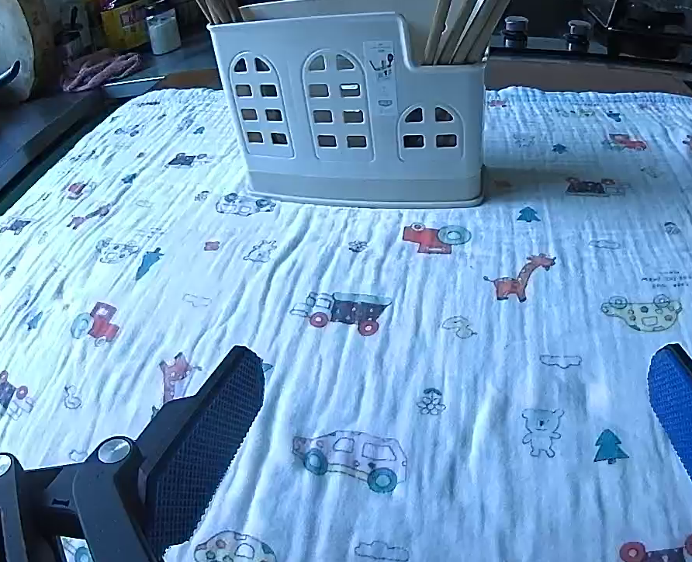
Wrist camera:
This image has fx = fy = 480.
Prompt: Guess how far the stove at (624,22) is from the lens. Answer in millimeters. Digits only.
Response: 660

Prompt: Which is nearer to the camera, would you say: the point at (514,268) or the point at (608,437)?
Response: point at (608,437)

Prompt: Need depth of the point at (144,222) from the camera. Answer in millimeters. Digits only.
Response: 380

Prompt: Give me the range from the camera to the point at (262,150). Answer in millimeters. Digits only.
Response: 352

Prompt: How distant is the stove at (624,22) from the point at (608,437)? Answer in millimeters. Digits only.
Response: 806

